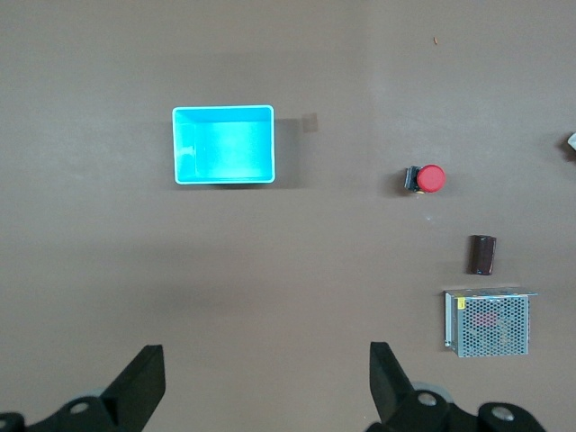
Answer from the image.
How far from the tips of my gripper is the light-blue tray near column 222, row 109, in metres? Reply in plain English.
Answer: From the fingertips, the distance to the light-blue tray near column 222, row 109 comes to 0.405 m.
